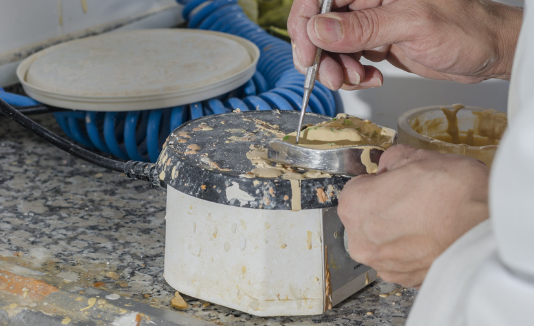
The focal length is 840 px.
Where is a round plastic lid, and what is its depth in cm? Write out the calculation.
Position in the image: (139, 69)
Edges: (19, 79), (257, 58)
Apparent size = sqrt((257 - 19)^2 + (79 - 58)^2) = 239 px
True size: about 20.0 cm
Depth = focal length * true size / apparent size = 840 * 20.0 / 239 = 70.3 cm
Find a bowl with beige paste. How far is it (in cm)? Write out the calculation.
Position in the image: (454, 130)
Edges: (397, 125), (502, 133)
Apparent size = sqrt((502 - 397)^2 + (133 - 125)^2) = 105 px
True size: about 7.8 cm
Depth = focal length * true size / apparent size = 840 * 7.8 / 105 = 62.4 cm
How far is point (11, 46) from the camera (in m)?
0.79
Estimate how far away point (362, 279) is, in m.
0.52
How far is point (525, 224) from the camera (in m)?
0.32
